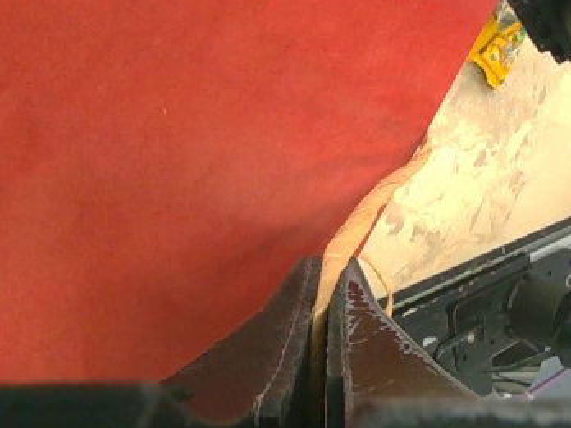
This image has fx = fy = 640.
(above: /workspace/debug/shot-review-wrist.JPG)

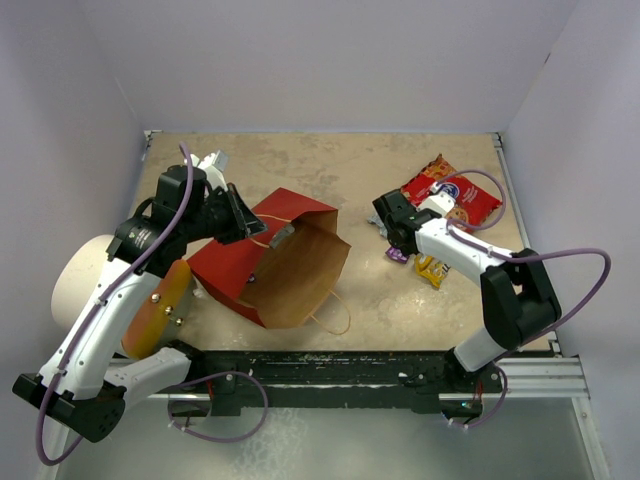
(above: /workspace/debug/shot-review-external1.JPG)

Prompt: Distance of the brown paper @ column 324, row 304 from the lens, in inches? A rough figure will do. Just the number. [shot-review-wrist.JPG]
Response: 4

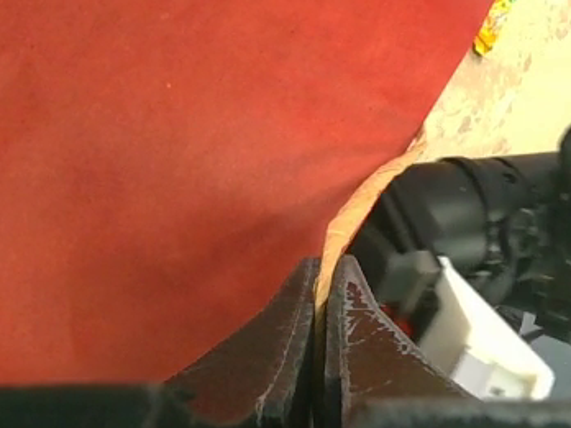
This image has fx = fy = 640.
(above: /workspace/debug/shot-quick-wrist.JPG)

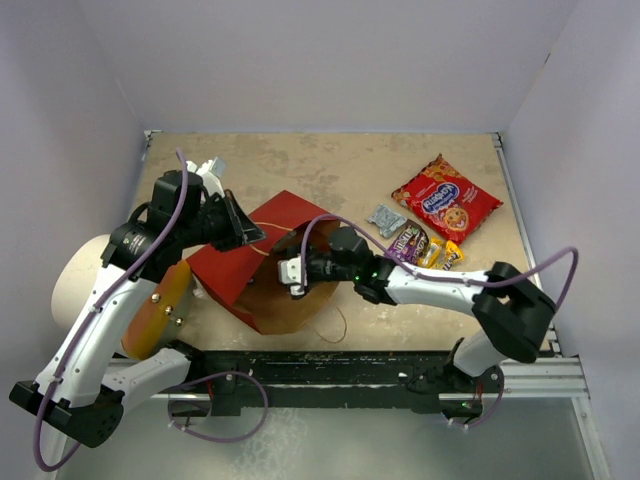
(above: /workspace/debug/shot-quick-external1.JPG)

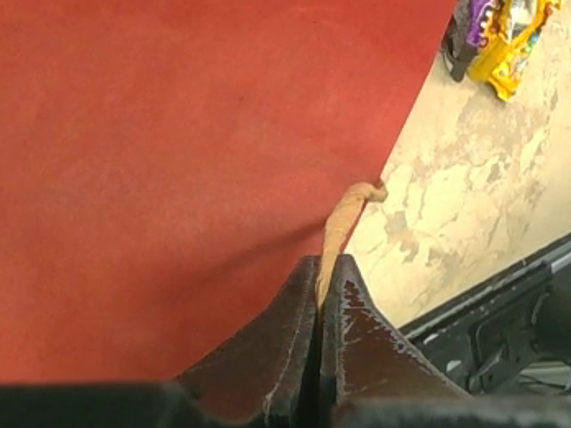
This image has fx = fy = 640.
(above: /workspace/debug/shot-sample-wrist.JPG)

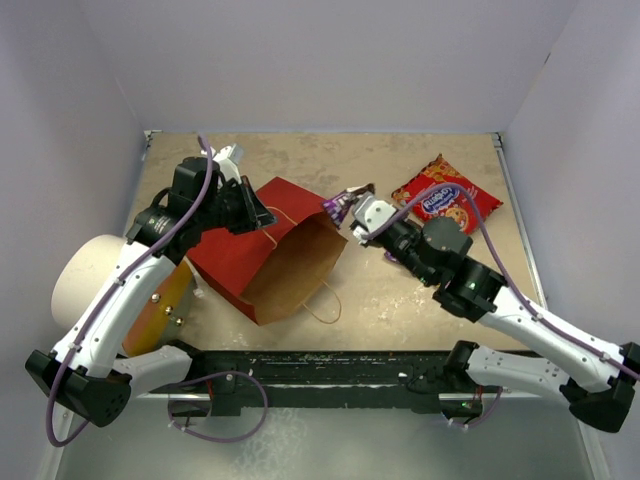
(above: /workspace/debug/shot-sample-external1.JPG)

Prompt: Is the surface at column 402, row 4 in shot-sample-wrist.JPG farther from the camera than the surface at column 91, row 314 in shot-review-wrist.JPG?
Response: Yes.

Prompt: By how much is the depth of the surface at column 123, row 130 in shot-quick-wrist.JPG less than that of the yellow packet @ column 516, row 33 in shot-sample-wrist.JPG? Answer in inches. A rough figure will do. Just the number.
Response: 14

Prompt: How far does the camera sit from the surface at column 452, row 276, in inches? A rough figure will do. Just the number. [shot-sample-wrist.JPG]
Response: 22

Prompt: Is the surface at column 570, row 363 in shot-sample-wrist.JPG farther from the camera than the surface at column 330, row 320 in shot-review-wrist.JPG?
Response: Yes.

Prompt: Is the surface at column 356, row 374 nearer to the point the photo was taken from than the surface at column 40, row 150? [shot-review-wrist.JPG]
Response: Yes.

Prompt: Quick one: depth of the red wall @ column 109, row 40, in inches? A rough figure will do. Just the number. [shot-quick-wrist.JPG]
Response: 7

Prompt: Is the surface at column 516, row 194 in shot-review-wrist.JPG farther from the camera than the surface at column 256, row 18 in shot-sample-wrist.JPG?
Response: Yes.

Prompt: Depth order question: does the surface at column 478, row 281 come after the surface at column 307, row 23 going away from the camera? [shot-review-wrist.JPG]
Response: Yes.

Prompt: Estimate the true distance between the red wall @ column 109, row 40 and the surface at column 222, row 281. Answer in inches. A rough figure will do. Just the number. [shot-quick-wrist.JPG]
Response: 3

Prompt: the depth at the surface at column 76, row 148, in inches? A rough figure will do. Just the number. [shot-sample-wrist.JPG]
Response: 7

